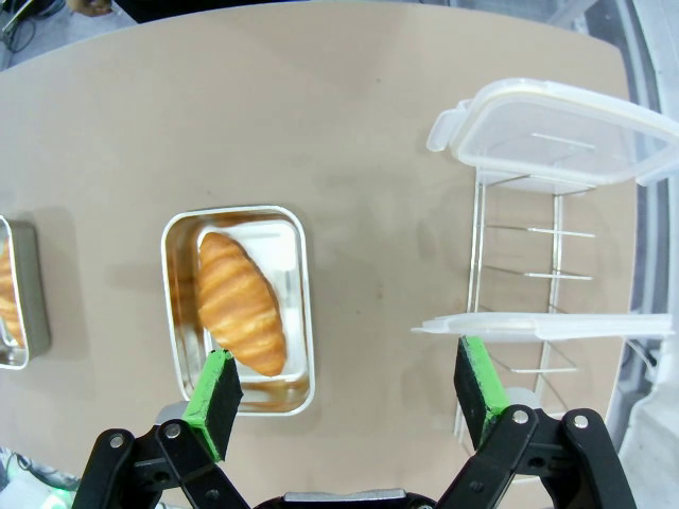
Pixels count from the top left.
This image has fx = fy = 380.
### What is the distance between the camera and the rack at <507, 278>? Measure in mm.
The rack at <507, 278> sits about 363 millimeters away.

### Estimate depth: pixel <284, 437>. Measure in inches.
It's 15.2 inches away.

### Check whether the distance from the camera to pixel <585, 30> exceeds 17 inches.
yes

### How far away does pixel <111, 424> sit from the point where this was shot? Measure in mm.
Depth: 393 millimeters.

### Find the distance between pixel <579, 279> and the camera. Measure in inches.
I'd say 14.2 inches.

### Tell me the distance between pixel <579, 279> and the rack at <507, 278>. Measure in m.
The distance is about 0.090 meters.

